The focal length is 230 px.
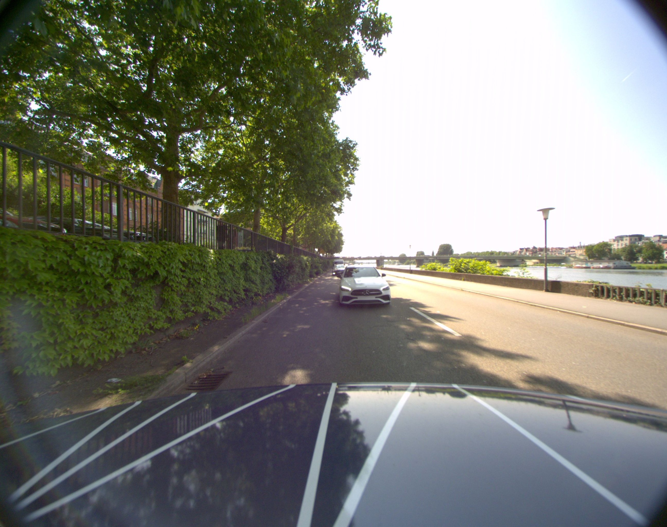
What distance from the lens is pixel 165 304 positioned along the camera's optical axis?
4486mm

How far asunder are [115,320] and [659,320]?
40.3ft

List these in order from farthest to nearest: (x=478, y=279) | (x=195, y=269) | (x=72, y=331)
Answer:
(x=478, y=279) > (x=195, y=269) > (x=72, y=331)

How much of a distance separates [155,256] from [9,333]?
204 cm

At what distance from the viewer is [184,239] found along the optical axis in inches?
215

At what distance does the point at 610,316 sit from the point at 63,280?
1193cm

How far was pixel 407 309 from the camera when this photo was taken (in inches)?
319

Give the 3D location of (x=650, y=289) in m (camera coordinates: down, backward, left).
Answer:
(0.84, -8.36, -11.28)

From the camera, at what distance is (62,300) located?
9.39 ft

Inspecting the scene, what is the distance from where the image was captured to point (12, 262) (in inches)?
92.9

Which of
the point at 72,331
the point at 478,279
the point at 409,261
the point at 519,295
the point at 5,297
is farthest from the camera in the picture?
the point at 409,261

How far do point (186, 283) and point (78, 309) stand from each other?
6.67 ft

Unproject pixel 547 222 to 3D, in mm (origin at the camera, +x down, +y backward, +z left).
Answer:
(-2012, -10964, -9961)

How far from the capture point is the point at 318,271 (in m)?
29.8

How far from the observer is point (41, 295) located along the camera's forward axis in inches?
103

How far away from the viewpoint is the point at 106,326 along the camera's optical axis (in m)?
3.36

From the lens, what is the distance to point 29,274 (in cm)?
251

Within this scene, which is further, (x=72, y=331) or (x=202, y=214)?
(x=202, y=214)

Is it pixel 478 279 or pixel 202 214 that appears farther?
pixel 202 214

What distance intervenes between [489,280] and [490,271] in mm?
1918

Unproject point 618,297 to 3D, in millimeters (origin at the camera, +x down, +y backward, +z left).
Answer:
(1095, -8257, -10009)

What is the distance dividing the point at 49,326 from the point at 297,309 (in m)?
6.34

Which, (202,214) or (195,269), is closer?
(195,269)
